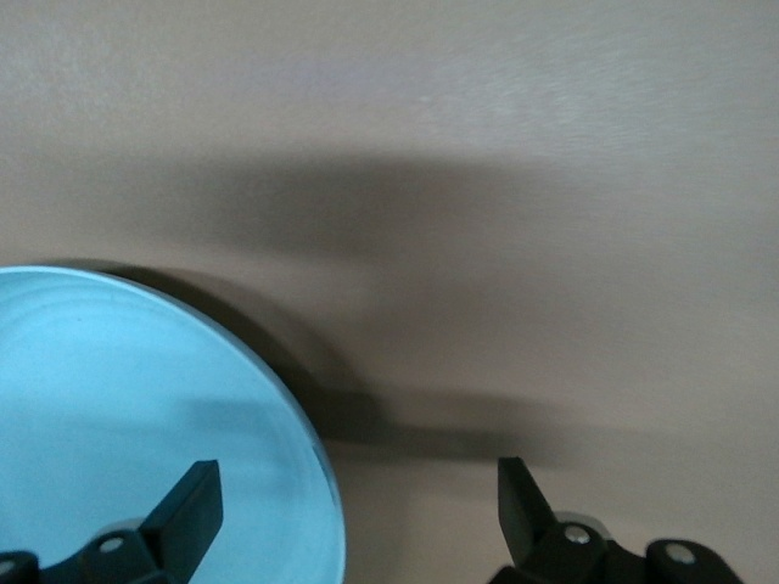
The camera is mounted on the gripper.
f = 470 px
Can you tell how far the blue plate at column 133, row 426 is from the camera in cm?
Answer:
around 19.6 centimetres
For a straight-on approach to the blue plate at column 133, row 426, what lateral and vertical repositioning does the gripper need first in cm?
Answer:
9.8 centimetres left, 0.0 centimetres up
